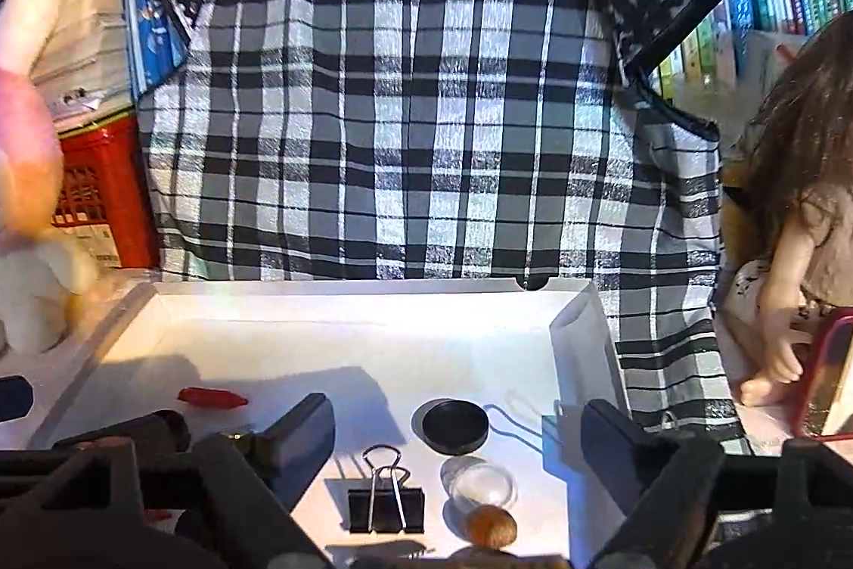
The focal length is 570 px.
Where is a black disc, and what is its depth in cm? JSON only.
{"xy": [451, 425], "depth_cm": 28.2}
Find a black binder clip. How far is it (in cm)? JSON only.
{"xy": [387, 503], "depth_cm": 23.7}
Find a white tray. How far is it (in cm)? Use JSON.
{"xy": [349, 310], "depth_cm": 35.4}
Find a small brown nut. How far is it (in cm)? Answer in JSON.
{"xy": [491, 523], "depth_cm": 21.8}
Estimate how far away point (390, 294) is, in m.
0.349
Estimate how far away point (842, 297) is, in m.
0.297
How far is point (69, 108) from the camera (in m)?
0.347
